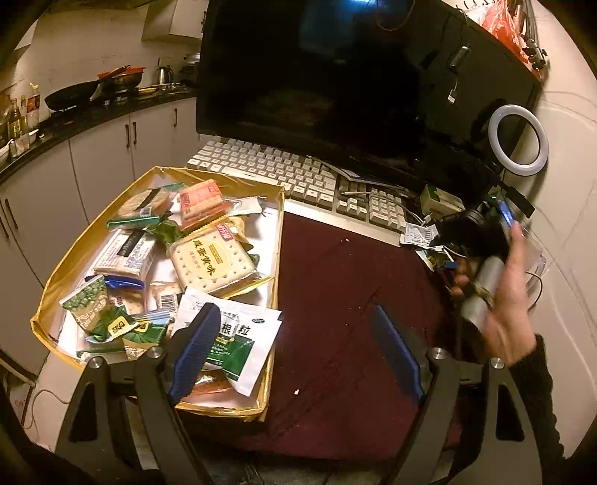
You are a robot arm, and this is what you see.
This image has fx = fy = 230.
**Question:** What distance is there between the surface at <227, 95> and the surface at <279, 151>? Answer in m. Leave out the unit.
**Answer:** 0.166

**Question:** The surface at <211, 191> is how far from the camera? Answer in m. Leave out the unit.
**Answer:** 0.279

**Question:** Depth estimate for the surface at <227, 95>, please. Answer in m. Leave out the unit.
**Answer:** 0.377

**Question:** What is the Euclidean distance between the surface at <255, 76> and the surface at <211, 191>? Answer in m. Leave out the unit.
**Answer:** 0.265

